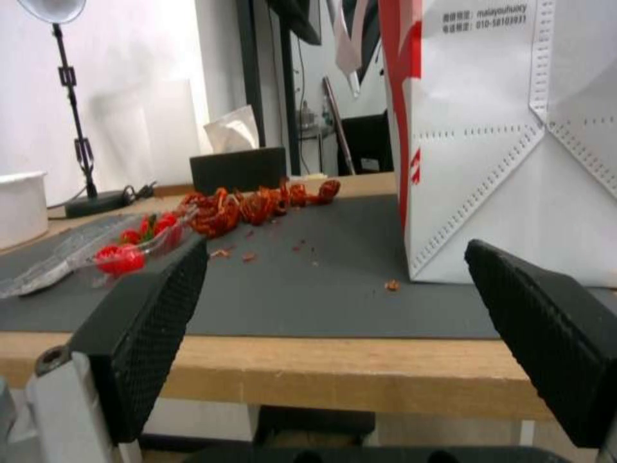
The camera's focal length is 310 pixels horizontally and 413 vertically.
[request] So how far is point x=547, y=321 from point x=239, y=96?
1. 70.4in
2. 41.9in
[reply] 2.
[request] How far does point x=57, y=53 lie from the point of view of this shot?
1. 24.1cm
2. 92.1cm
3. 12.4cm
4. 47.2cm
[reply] 2.
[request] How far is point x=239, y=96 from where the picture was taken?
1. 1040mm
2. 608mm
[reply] 1.
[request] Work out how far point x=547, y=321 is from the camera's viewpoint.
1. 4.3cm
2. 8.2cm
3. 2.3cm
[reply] 2.
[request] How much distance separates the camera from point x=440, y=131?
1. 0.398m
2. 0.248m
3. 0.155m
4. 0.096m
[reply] 2.
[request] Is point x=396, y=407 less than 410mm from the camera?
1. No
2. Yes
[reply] 2.
